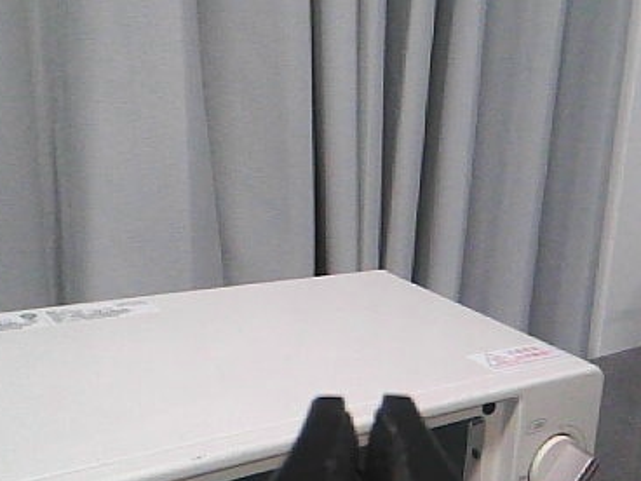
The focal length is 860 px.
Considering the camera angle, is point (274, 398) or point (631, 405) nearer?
point (274, 398)

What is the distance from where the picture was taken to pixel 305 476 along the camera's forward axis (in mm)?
90

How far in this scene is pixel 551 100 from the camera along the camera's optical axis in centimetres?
88.5

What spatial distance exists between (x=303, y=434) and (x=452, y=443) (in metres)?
0.35

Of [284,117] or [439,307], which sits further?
[284,117]

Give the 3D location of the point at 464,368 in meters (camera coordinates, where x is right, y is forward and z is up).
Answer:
(0.074, 0.438, -0.065)

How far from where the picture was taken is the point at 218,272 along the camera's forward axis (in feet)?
2.37

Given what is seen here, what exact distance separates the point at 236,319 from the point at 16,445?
17.3cm

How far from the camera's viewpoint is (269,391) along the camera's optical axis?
0.40m

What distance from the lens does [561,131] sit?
3.078 feet

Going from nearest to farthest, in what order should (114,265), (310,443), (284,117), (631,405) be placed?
(310,443), (114,265), (284,117), (631,405)

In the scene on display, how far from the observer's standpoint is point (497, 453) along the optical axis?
1.408 feet

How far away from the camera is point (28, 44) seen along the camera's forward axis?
24.74 inches

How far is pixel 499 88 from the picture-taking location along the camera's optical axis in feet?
2.84

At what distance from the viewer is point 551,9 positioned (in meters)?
0.85

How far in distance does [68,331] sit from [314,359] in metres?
0.13

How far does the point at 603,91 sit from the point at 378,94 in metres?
0.30

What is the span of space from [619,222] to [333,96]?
439 millimetres

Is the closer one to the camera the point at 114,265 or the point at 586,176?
the point at 114,265

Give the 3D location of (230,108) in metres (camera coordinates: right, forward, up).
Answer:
(-0.075, 0.717, 0.110)

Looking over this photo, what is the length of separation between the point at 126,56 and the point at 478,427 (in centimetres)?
38.6

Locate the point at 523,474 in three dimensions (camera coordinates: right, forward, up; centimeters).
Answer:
(10.4, 43.8, -11.9)

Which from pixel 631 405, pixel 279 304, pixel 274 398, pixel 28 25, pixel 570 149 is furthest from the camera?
pixel 570 149
